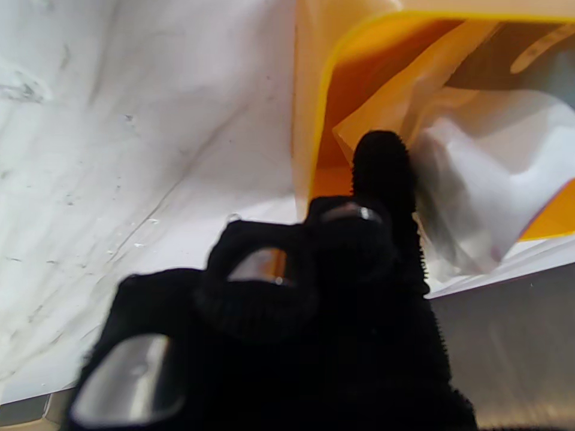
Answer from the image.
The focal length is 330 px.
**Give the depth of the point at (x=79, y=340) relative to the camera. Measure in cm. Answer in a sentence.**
The camera depth at the point at (x=79, y=340) is 36.1 cm.

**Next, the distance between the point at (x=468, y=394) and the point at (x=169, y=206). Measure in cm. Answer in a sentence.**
A string stretched from the point at (x=468, y=394) to the point at (x=169, y=206) would measure 38.3 cm.

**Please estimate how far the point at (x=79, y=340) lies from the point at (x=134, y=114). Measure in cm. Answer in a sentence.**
The distance separating the point at (x=79, y=340) and the point at (x=134, y=114) is roughly 31.6 cm.

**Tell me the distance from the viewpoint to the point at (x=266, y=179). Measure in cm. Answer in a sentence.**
In this image, the depth of the point at (x=266, y=179) is roughly 19.0 cm.

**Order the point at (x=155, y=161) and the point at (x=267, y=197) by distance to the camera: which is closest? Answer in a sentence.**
Of the point at (x=155, y=161) and the point at (x=267, y=197), the camera is closer to the point at (x=155, y=161).

